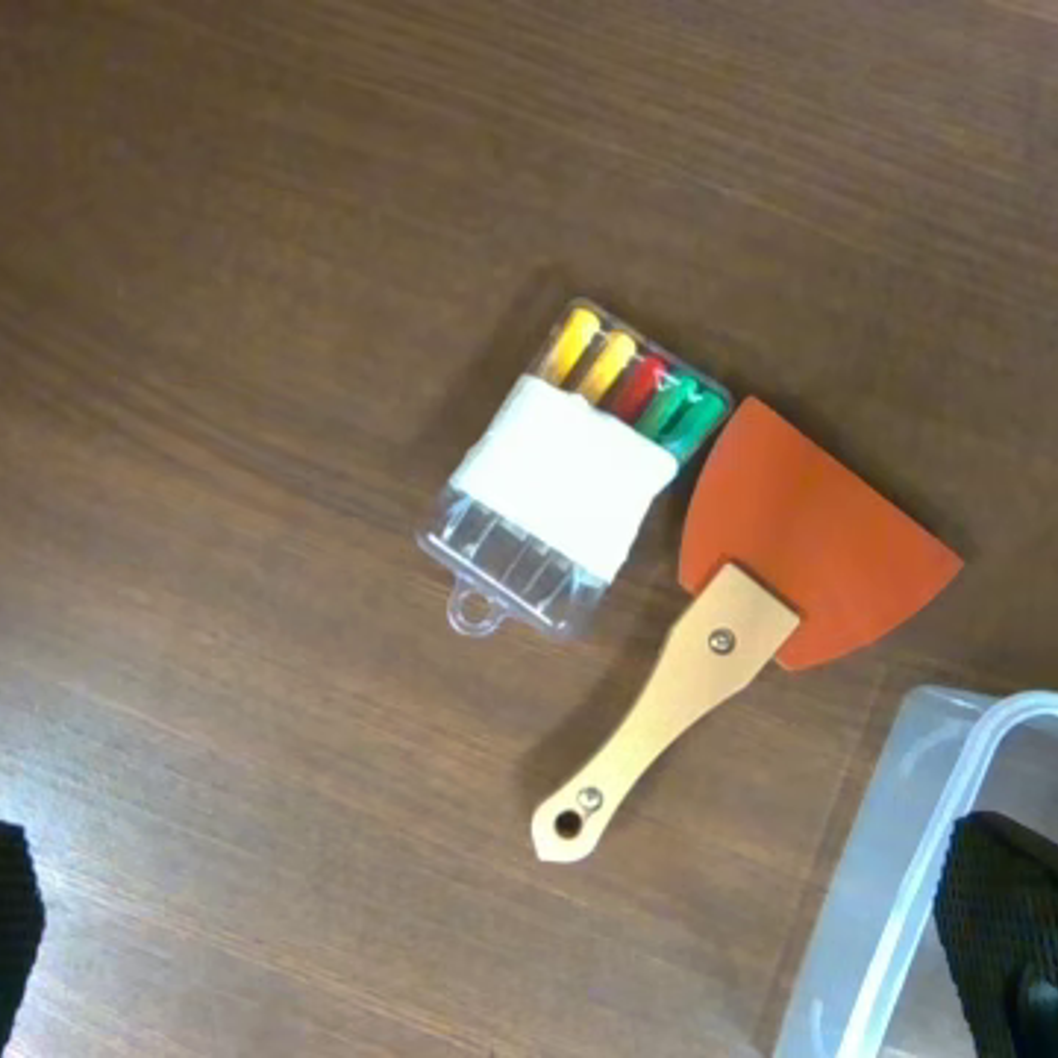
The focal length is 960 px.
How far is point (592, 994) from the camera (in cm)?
36.6
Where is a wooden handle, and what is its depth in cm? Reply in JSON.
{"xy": [733, 630], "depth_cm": 34.9}
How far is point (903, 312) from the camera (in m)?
0.361
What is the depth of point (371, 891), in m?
0.376
